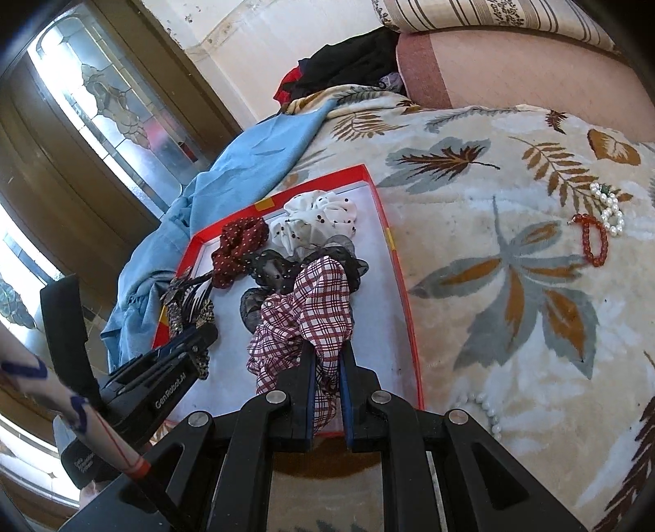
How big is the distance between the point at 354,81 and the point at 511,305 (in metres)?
0.639

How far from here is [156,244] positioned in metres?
0.362

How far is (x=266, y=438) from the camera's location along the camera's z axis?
5.9 centimetres

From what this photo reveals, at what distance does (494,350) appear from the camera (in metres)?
0.131

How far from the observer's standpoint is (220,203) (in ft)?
1.355

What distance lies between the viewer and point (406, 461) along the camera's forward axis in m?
0.049

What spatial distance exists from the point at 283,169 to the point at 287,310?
0.353 metres

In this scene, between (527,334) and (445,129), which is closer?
(527,334)

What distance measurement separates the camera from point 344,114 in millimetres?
465

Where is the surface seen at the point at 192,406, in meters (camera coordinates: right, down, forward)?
(-0.127, 0.120, 0.200)

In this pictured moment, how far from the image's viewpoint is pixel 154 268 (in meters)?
0.312

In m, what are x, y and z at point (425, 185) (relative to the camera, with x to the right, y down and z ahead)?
(0.112, -0.106, 0.245)

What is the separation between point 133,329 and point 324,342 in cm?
31.4

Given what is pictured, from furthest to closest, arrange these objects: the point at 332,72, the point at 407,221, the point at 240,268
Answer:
the point at 332,72 > the point at 240,268 > the point at 407,221

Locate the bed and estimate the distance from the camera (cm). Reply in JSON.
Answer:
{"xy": [512, 307], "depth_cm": 13.9}

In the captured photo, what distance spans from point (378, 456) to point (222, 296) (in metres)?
0.223

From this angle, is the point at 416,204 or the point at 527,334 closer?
the point at 527,334

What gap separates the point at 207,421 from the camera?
0.063m
